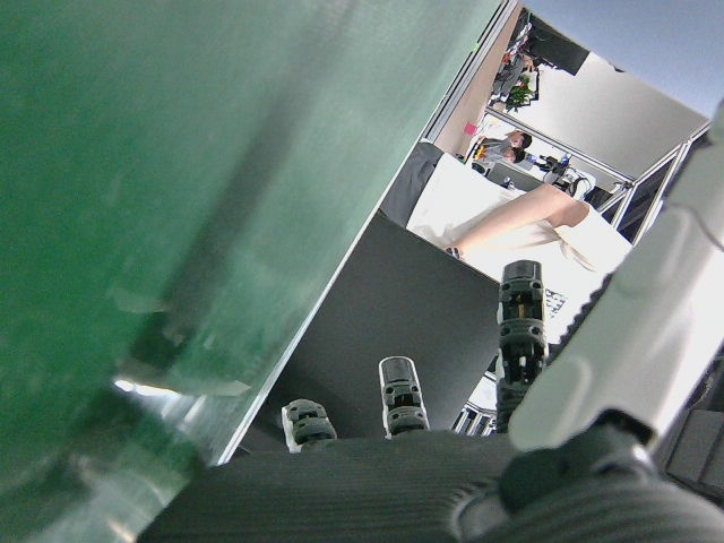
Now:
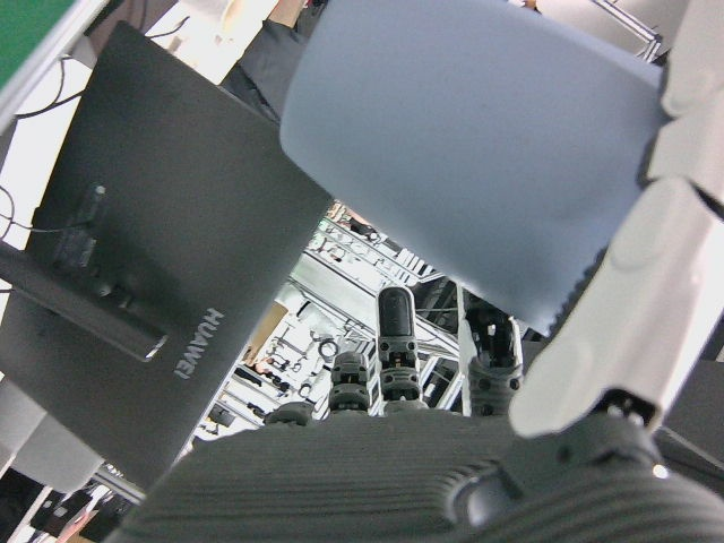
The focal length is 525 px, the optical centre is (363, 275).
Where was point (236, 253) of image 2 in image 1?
hidden
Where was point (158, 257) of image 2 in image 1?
[330, 386]
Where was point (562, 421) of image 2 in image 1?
on the gripper
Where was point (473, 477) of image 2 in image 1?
on the gripper
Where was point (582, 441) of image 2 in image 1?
on the gripper
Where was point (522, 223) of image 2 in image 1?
out of view
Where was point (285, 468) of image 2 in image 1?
on the gripper
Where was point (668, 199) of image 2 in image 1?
moved
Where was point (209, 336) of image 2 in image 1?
hidden
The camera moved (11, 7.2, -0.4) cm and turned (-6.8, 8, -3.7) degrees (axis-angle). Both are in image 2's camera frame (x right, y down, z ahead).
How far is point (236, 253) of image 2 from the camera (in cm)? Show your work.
In image 1: hidden, so can't triangulate
Depth by eye ~ 58.9 cm
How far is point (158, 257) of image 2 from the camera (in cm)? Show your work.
In image 1: (330, 386)
Lens distortion: small
Without the rotation = (330, 386) rotated by (6.8, -8, 3.7) degrees = (251, 319)
Shift in x = 251 - 158 = 93 px
Pixels from centre = 251 - 363 = -112 px
Depth = (focal length * move right - pixels from centre * move ahead) / shift = (525 * 11 - (-112) * (-0.4)) / 93 = (5775 - 44.8) / 93 = 5730.2 / 93 = 61.6 cm
